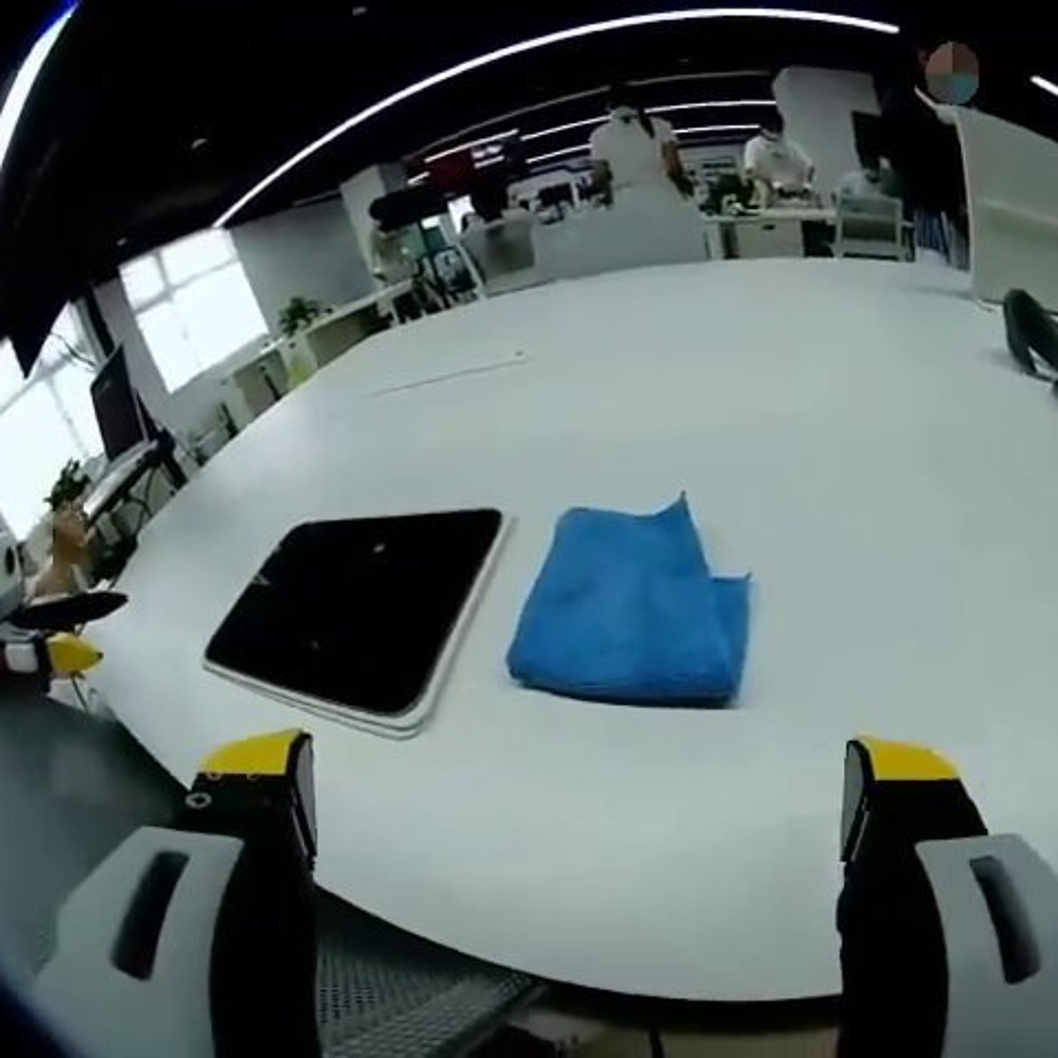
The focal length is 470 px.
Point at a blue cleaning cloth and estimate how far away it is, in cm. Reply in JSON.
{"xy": [629, 618], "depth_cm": 20.9}
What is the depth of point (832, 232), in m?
2.026
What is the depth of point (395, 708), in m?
0.208
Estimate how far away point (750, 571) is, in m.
0.223
